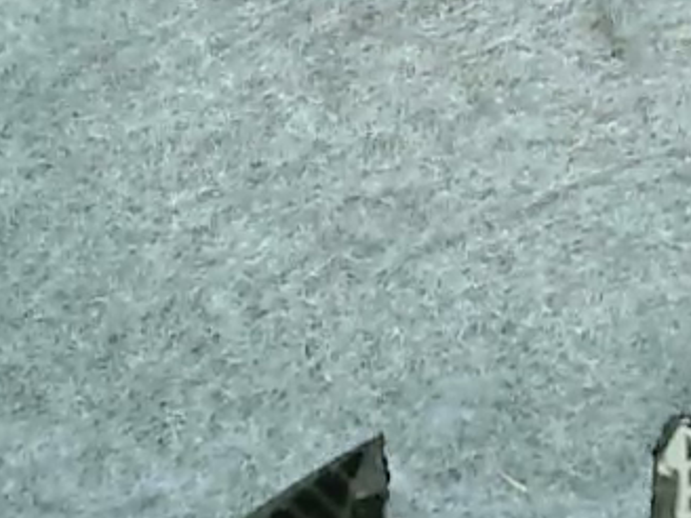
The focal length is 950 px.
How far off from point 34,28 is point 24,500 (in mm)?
100

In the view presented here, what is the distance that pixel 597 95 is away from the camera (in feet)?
0.56

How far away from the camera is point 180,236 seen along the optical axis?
0.19 metres

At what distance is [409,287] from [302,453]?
3.4cm

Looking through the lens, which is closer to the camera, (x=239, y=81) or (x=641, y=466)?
(x=641, y=466)

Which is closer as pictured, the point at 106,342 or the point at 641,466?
the point at 641,466

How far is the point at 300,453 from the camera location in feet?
0.54

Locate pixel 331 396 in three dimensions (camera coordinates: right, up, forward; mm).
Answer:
(-2, -24, 165)

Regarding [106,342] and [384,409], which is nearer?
[384,409]

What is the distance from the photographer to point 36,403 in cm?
18.2

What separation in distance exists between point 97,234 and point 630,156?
10.2 cm

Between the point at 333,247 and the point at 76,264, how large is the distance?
52mm

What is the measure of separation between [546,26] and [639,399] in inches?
2.85

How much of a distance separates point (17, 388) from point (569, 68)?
11.9 cm

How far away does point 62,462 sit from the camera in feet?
0.58

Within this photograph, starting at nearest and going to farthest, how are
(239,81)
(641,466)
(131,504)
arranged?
(641,466), (131,504), (239,81)

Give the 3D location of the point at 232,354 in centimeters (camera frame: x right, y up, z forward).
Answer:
(-2.0, -1.7, 17.4)

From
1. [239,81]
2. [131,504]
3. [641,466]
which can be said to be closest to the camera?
[641,466]

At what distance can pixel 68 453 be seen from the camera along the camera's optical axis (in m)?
0.18

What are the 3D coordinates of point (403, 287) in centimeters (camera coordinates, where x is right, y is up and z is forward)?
(1.0, -0.5, 16.8)

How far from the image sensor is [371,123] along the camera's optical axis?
18.1 cm

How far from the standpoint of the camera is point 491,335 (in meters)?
0.16

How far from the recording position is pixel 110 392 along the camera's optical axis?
0.586 feet
